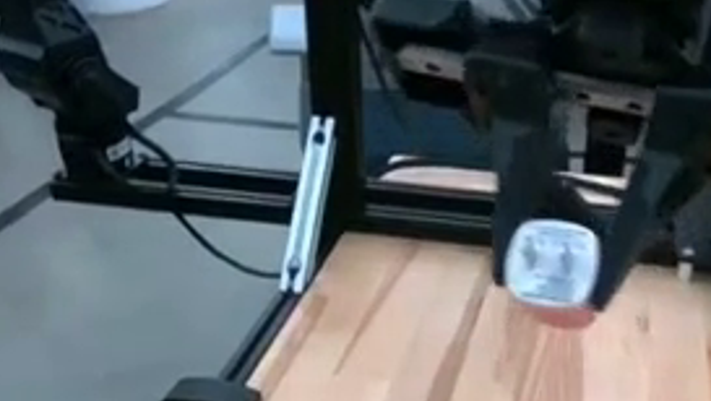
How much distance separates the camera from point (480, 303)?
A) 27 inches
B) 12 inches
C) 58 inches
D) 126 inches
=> A
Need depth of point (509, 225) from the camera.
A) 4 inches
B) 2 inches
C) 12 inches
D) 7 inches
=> C
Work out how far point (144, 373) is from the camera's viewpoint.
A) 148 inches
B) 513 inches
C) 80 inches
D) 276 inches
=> C
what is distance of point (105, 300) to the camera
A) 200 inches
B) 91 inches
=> B
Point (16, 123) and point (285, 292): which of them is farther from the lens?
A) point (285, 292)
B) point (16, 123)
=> B
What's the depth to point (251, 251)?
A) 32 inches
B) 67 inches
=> A
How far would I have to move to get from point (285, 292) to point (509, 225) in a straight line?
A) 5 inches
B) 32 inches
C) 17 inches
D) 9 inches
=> C
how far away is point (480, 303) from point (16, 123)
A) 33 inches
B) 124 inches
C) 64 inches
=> B
